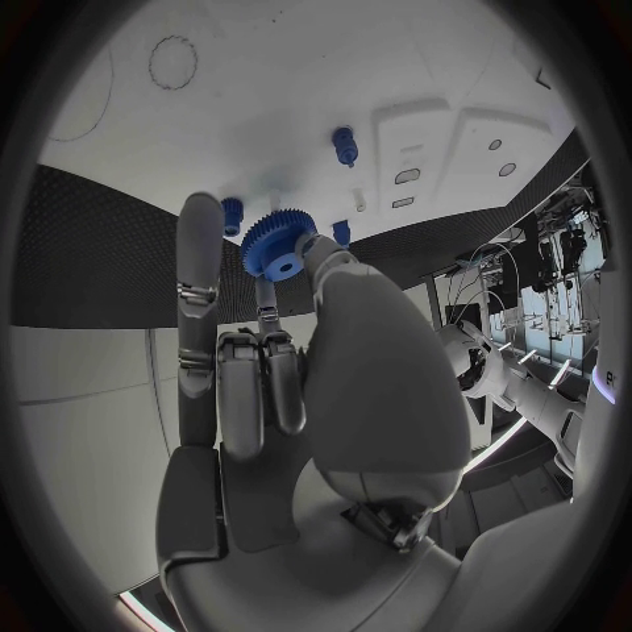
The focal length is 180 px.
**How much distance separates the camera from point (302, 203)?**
I'd say 157 mm.

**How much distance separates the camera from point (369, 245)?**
I'd say 296 mm.

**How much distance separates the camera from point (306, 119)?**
I'd say 81 mm.

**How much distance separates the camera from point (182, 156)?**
I'd say 78 mm.

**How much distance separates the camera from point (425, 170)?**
I'd say 121 mm.

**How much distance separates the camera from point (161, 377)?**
I'd say 923 mm.

